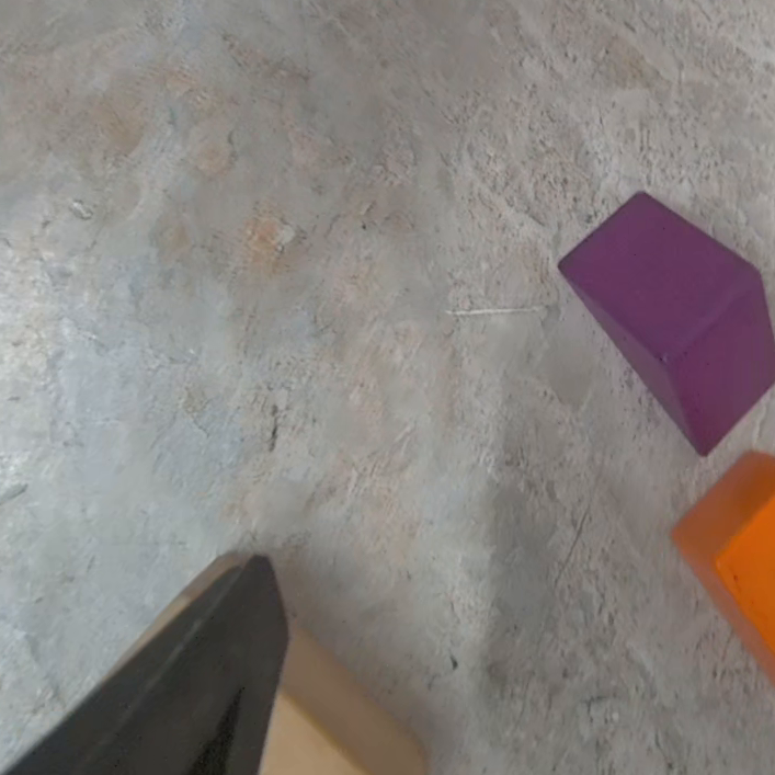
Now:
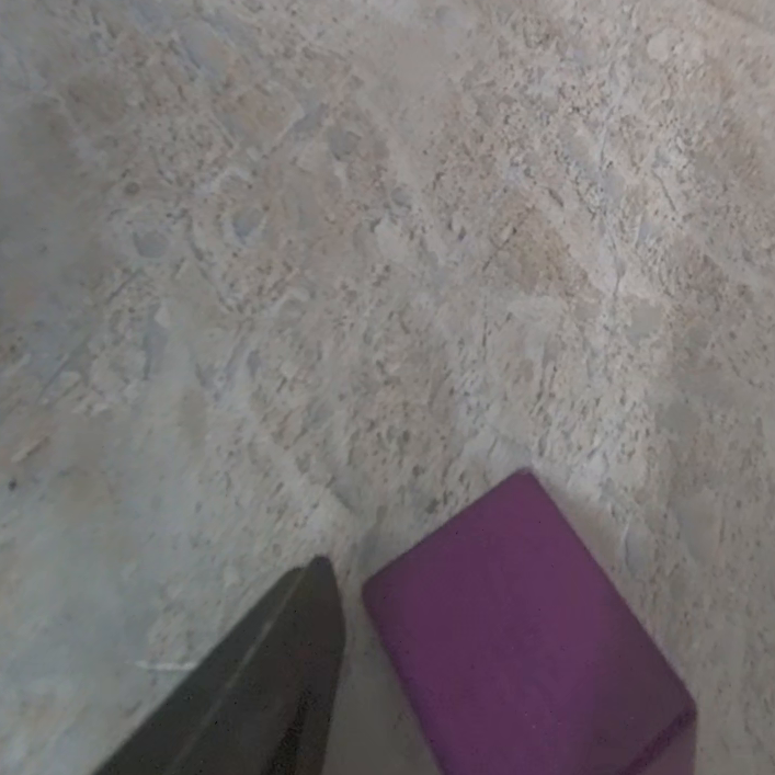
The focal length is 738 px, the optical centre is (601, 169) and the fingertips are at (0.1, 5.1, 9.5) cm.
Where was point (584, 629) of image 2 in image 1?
[689, 253]
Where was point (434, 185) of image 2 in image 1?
[552, 32]
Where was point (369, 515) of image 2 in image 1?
[553, 226]
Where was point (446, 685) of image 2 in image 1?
[615, 289]
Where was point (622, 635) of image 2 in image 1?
[712, 252]
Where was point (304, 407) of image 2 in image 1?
[503, 171]
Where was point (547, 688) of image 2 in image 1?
[672, 280]
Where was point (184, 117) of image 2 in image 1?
[402, 18]
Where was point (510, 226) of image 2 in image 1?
[603, 49]
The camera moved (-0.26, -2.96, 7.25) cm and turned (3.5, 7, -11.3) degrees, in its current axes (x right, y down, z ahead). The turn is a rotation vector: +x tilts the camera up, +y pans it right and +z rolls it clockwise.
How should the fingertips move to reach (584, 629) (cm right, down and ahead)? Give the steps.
Same point in image 1: (689, 253)
Lens distortion: small
With the camera's turn undone = (689, 253) rotated by (-3.5, -7, 11.3) degrees = (577, 305)
Disparity in y = 305 - 629 = -324 px
Pixels from centre = 305 - 169 = 136 px
Depth = (focal length × move down - pixels from centre × move ahead) / disparity = (738 × (-2.96) - 136 × 7.25) / (-324) = (-2184.48 - 986) / (-324) = -3170.48 / (-324) = 9.8 cm
Right of the camera ≈ -0.2 cm
Down from the camera ≈ 5.7 cm
From the fingertips = (right, down, depth) - fingertips = (-0.2, 5.7, 9.8) - (0.1, 5.1, 9.5) = (-0.3, 0.6, 0.3) cm
Between the fingers? yes
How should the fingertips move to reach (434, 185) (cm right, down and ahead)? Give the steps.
Same point in image 1: (552, 32)
Lens distortion: small, but non-square pixels can throw off triangulation
Depth by eye ≈ 12.8 cm
Right of the camera = (x - centre x) × depth / focal length = (434 - 601) × 12.8 / 738 = -2.9 cm
Down from the camera = (y - centre y) × depth / focal length = (185 - 169) × 12.8 / 738 = 0.3 cm
From the fingertips = (right, down, depth) - fingertips = (-2.9, 0.3, 12.8) - (0.1, 5.1, 9.5) = (-3.0, -4.8, 3.3) cm
Between the fingers? no
